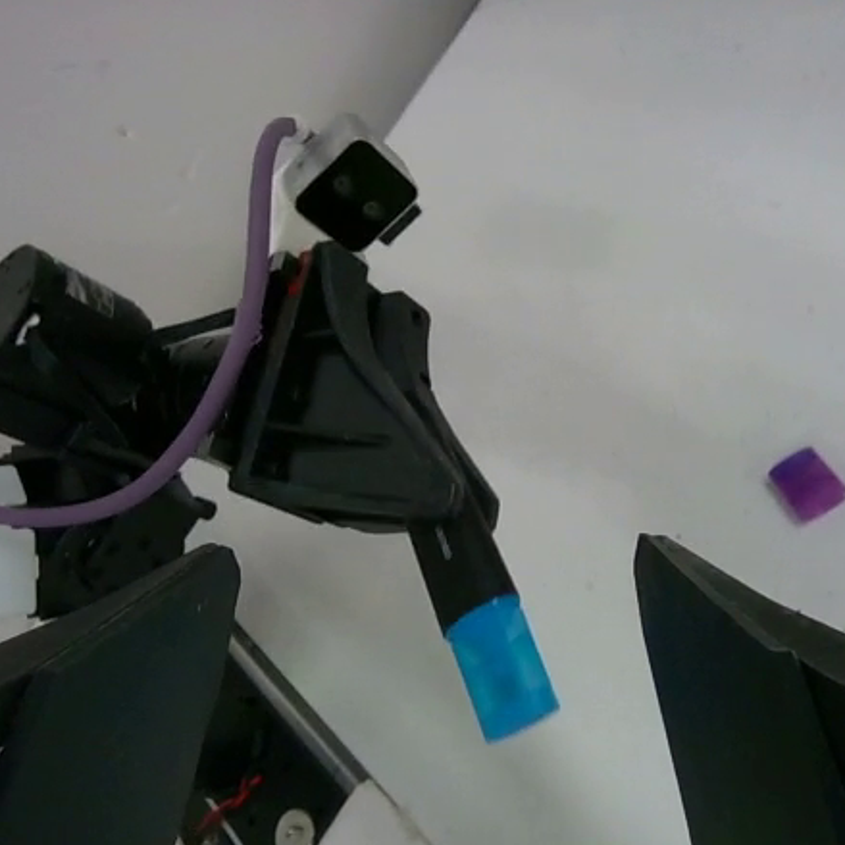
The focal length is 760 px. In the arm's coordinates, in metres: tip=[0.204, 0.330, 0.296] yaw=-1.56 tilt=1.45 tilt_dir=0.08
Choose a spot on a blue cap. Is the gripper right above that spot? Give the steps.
Blue cap: pixel (507, 682)
Where the gripper would land: (764, 763)
Offset right in the picture ≈ -0.026 m
Offset up in the picture ≈ -0.003 m
Picture right, in the arm's axes = (cos(yaw), sin(yaw)) = (cos(-1.56), sin(-1.56)) = (0.011, -1.000)
Picture up, in the arm's axes = (-sin(yaw), cos(yaw)) = (1.000, 0.011)
Move = offset right × picture right + offset up × picture up = -0.026 × (0.011, -1.000) + (-0.003) × (1.000, 0.011) = (-0.003, 0.026) m
Target = tip + move = (0.204, 0.330) + (-0.003, 0.026) = (0.201, 0.356) m
Length of the move = √((-0.003)² + 0.026²) = 0.026 m
Lined up (within 0.02 m)? 0.026 ≥ 0.02, so no
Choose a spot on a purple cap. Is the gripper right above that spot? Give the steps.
Purple cap: pixel (807, 482)
Where the gripper would land: (764, 763)
Offset right in the picture ≈ 0.051 m
Offset up in the picture ≈ 0.121 m
Picture right, in the arm's axes = (cos(yaw), sin(yaw)) = (cos(-1.56), sin(-1.56)) = (0.011, -1.000)
Picture up, in the arm's axes = (-sin(yaw), cos(yaw)) = (1.000, 0.011)
Move = offset right × picture right + offset up × picture up = 0.051 × (0.011, -1.000) + 0.121 × (1.000, 0.011) = (0.122, -0.050) m
Target = tip + move = (0.204, 0.330) + (0.122, -0.050) = (0.326, 0.280) m
Length of the move = √(0.122² + (-0.050)²) = 0.132 m
Lined up (within 0.02 m)? 0.132 ≥ 0.02, so no
